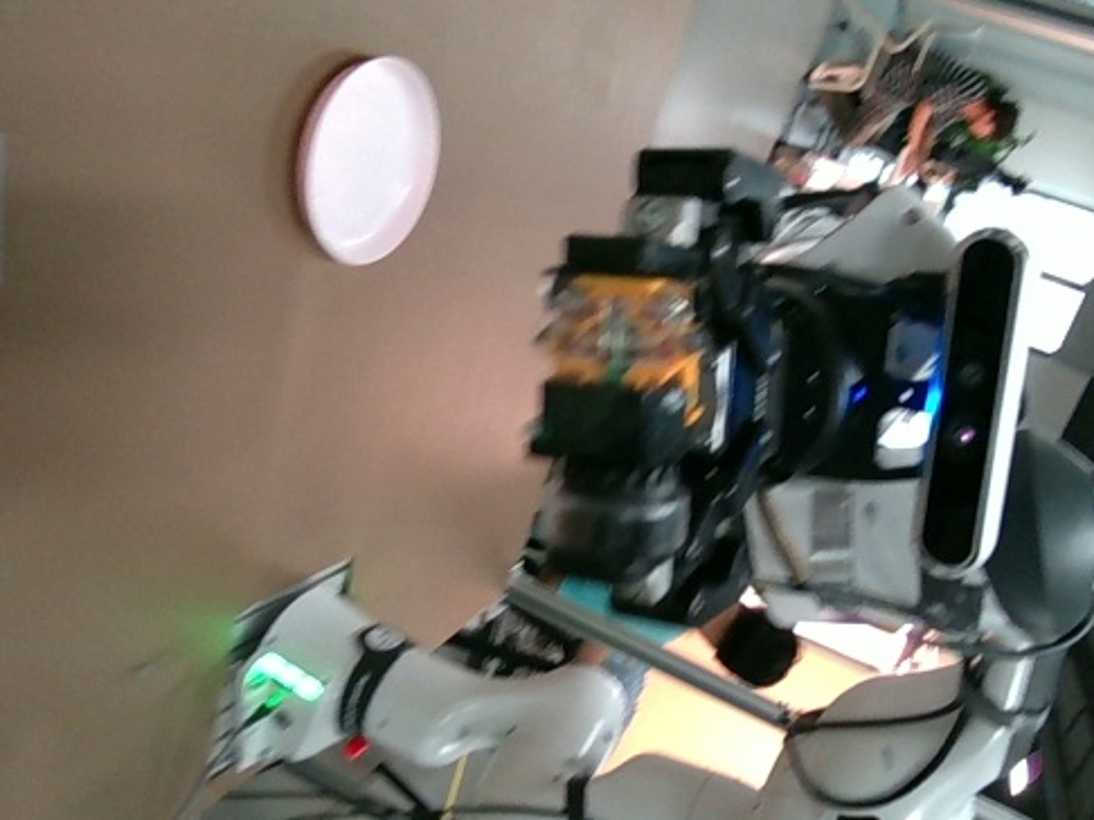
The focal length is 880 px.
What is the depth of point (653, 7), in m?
1.193
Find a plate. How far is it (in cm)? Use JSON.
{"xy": [372, 127], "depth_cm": 76.1}
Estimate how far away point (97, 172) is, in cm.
55.9
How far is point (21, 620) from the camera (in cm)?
65.4
